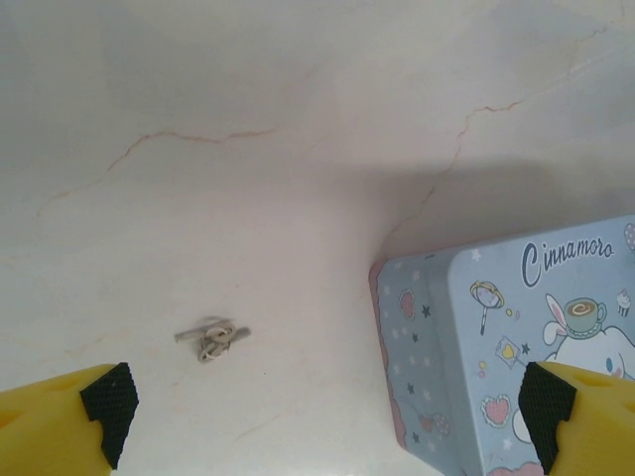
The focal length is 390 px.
Could you figure out which of point (552,81) and point (603,338) is farther away?
The farther one is point (552,81).
In terms of distance from the camera, does point (398,189) exceed point (608,97)? (Y/N)
N
Can you estimate how far point (603,338) is from point (428,191)?
Straight line: 5.4 in.
What's the depth of point (428,191) in this frame?
10.9 in or so.
What's the 3D distance point (332,374) to point (398,189)?
Straight line: 5.0 in.
